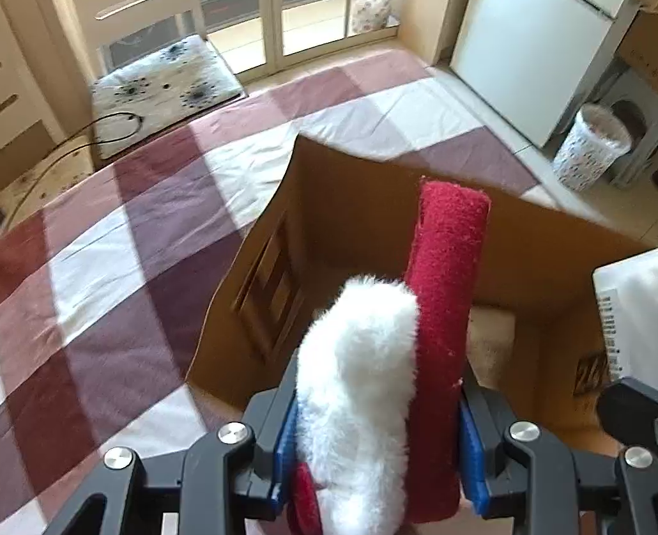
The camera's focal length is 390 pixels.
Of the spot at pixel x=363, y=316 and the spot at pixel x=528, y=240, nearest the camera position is the spot at pixel x=363, y=316.
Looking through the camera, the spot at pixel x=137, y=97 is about 34 inches away.
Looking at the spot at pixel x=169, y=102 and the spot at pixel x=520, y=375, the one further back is the spot at pixel x=169, y=102.
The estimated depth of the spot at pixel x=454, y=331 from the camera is 4 inches.
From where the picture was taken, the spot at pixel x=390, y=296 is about 3 inches away.
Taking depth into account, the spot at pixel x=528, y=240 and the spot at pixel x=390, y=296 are 7 inches apart.
